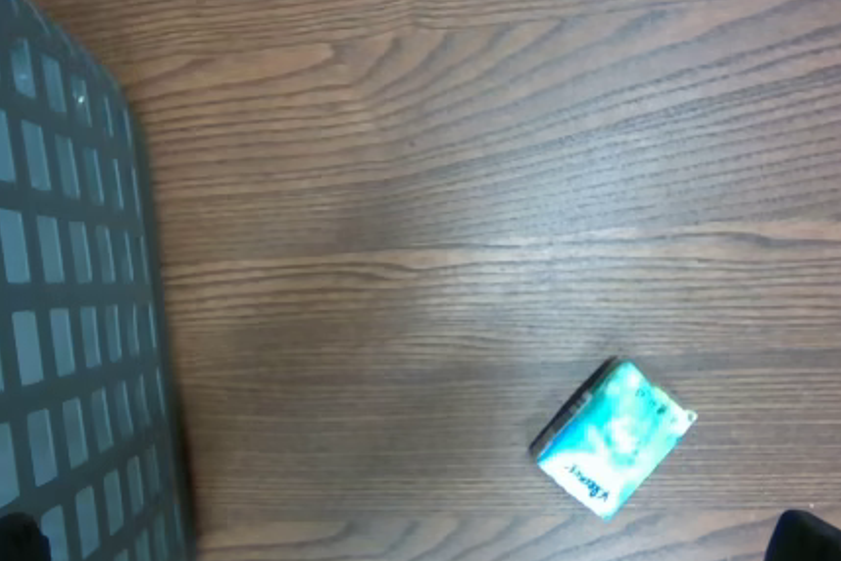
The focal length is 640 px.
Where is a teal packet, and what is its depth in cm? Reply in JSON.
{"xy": [616, 428], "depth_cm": 33.5}
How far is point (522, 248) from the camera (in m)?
0.362
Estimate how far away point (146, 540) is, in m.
0.298
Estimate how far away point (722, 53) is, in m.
0.342
